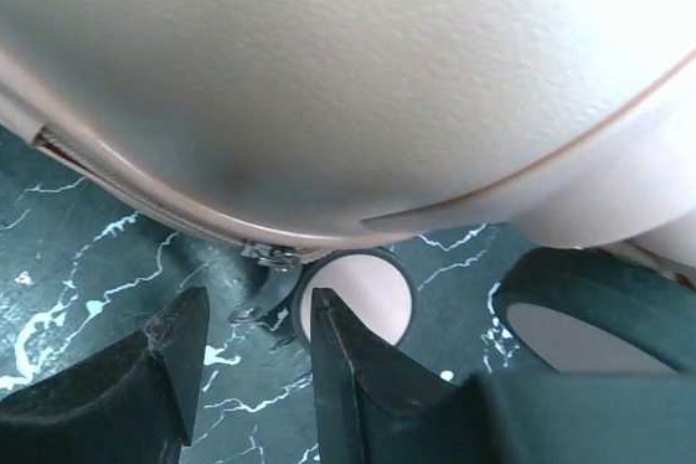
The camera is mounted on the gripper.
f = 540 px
The black wheel at (x=365, y=273) lies to the gripper's right.
For the fingertips to be even with the black wheel at (x=365, y=273), the arm must advance 1.7 inches.
